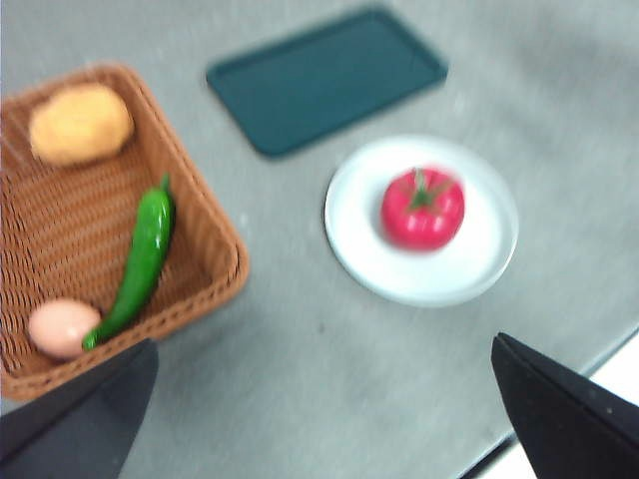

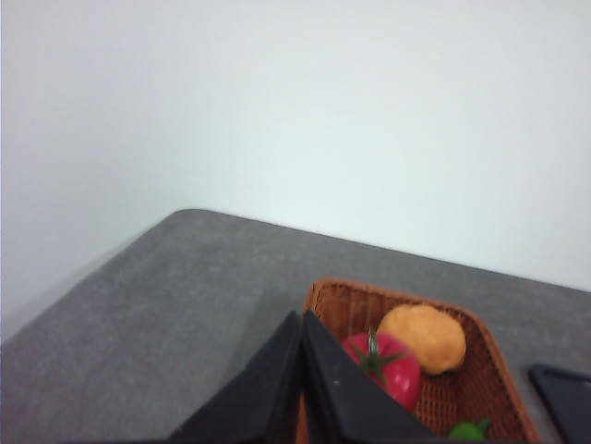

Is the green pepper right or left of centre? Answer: Right
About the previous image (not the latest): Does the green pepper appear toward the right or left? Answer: Left
